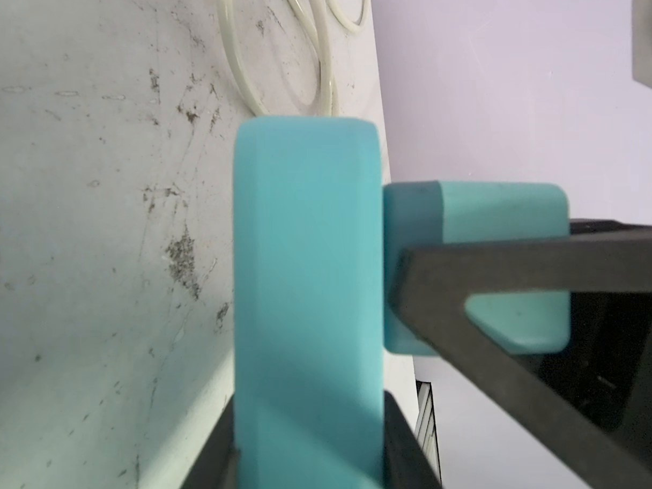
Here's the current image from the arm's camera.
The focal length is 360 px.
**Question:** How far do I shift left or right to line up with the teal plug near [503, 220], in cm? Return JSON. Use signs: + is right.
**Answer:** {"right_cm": 4.6}

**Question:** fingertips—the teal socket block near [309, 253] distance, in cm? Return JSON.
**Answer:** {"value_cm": 4.8}

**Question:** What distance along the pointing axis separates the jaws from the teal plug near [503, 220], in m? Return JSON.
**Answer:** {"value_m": 0.014}

